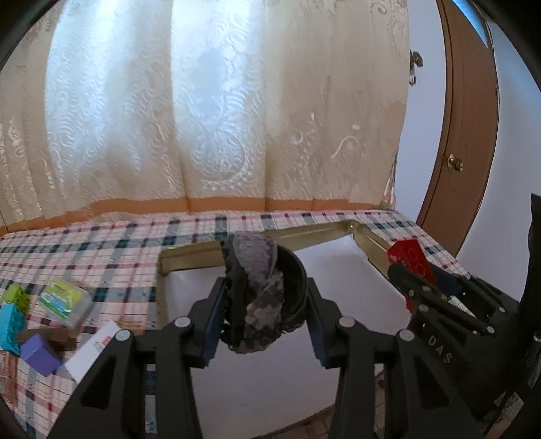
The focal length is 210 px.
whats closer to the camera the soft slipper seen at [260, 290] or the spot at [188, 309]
The soft slipper seen at [260, 290]

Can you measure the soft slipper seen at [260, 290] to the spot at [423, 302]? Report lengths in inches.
4.2in

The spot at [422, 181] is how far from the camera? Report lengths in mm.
550mm

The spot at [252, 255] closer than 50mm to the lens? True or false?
False

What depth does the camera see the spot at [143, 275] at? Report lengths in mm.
234mm

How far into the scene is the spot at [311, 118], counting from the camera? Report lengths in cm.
31.5cm

